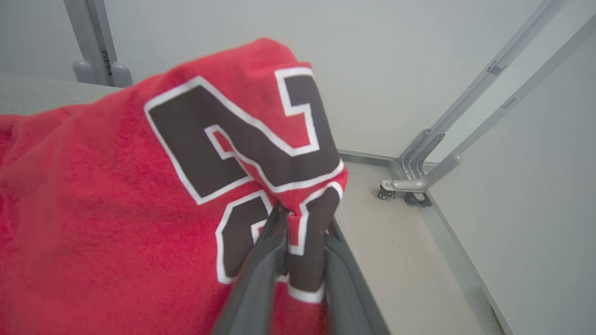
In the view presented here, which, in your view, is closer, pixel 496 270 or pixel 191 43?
pixel 191 43

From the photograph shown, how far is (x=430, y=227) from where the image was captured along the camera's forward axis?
79.8cm

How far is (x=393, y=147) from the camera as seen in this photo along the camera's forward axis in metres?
0.850

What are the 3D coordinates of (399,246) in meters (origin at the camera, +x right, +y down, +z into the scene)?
(0.315, 0.186, 0.704)

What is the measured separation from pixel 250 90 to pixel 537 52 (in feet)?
2.986

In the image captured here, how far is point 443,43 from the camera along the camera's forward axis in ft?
1.868

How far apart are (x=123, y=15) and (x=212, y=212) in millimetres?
609

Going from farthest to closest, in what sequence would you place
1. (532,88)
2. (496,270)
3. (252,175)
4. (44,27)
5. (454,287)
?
(454,287)
(496,270)
(532,88)
(44,27)
(252,175)

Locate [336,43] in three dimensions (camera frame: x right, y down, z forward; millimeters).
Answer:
(96, -343, 549)

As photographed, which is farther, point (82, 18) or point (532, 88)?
point (532, 88)

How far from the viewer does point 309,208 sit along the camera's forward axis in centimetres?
8.0

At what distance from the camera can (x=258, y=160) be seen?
0.084 meters

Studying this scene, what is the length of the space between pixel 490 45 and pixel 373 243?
62.0 cm

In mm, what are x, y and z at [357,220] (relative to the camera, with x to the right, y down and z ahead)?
(191, 108, 719)

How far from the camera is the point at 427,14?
516 millimetres

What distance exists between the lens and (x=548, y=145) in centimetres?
48.7

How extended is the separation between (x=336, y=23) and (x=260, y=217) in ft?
1.897

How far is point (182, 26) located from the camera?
0.489 metres

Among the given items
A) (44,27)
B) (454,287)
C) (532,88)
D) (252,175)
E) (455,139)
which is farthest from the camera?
(455,139)

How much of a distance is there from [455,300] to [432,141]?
0.515m

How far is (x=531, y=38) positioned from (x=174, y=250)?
895 millimetres

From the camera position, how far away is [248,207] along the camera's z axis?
0.096 metres

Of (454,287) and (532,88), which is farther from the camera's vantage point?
(454,287)
